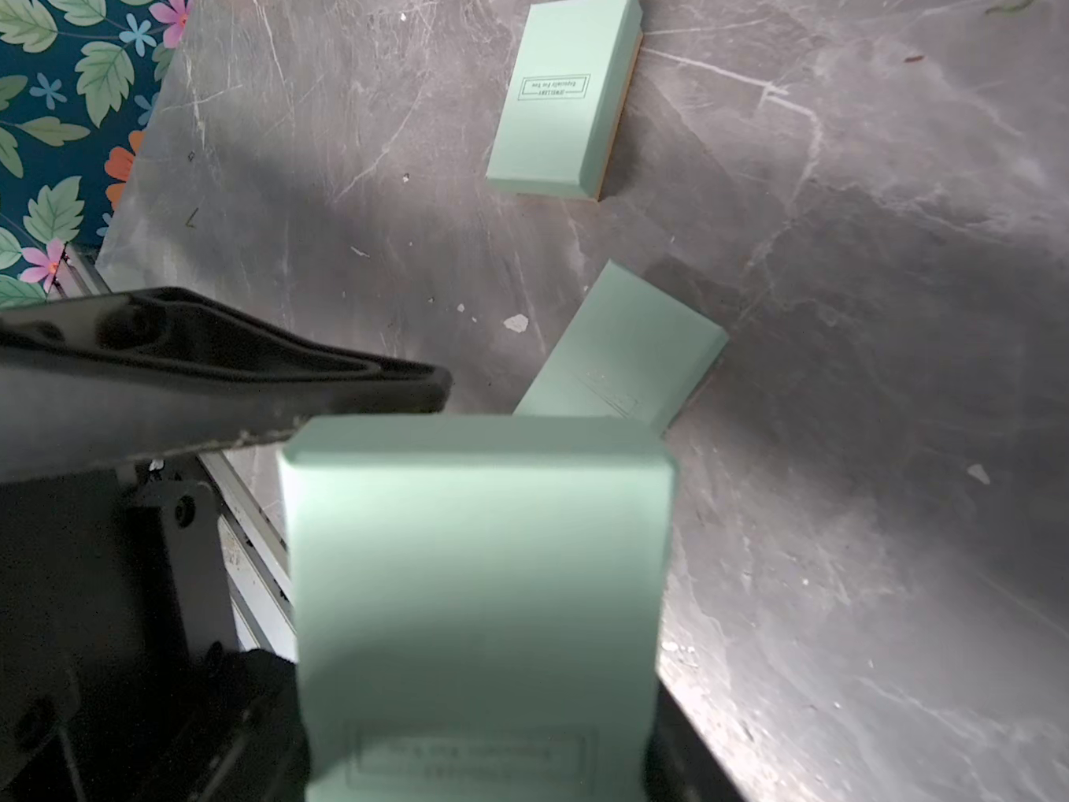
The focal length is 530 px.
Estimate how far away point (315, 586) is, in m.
0.072
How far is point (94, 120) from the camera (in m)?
0.560
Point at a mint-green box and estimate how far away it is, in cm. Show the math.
Pixel: (579, 44)
Endpoints: (512, 76), (622, 105)
Size in pixels = √((622 - 512)² + (105 - 76)²) = 114 px
Real size ≈ 5.2 cm
Distance = focal length × real size / size in pixels = 530 × 5.2 / 114 = 24.2 cm
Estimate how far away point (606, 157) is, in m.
0.243
